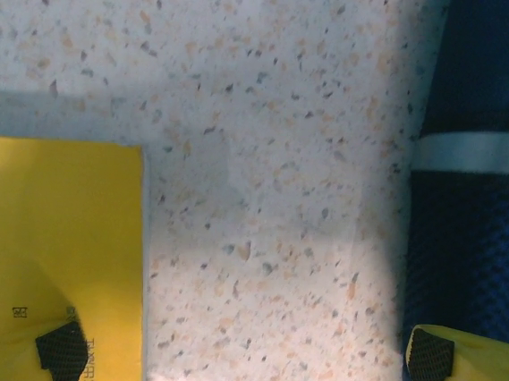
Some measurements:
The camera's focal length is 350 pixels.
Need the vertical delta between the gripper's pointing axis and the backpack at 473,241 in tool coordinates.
up by 2.3cm
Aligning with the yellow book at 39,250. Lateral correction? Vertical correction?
left by 5.1cm, up by 2.5cm
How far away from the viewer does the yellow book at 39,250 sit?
~8.7cm
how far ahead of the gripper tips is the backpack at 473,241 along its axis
~1.5cm
